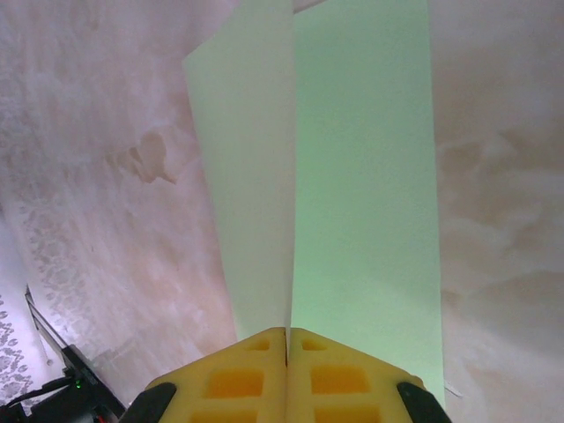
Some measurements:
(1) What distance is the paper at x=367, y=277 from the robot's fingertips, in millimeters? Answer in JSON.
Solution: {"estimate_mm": 36}
